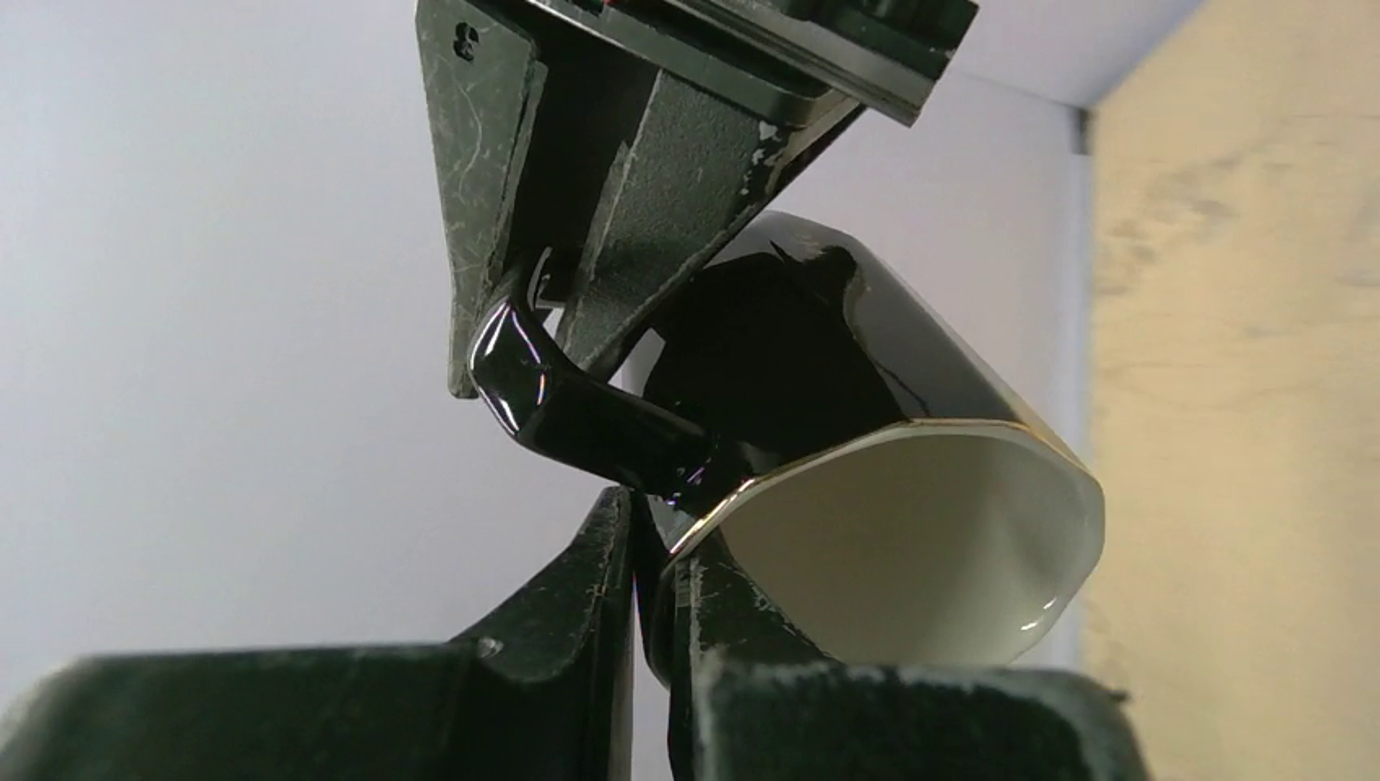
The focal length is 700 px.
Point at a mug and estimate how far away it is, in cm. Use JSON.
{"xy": [825, 438], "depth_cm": 10.4}
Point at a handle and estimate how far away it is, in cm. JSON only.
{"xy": [572, 418], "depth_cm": 11.0}
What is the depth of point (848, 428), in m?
0.105
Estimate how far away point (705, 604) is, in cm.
8.8
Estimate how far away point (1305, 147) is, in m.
0.489
